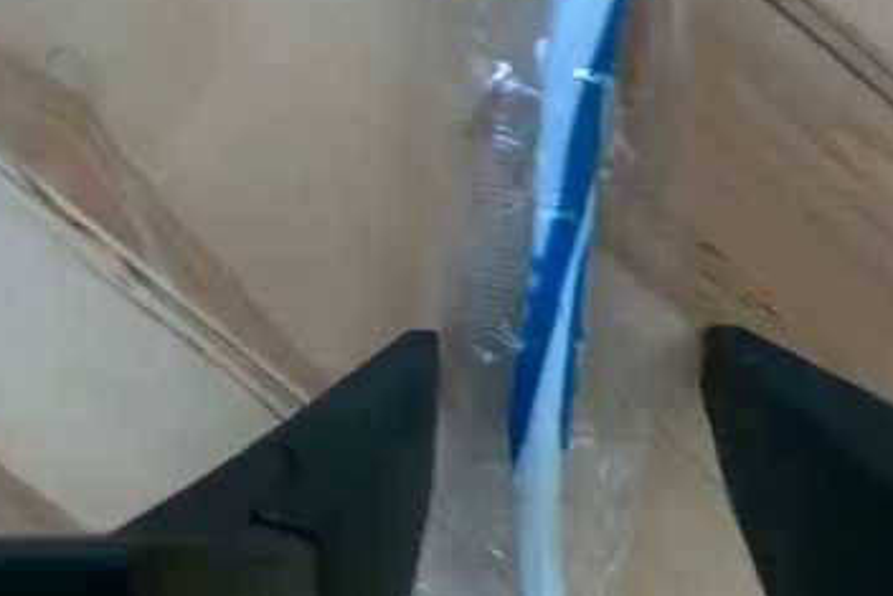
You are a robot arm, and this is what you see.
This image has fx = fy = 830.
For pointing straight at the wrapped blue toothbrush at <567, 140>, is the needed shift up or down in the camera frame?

Up

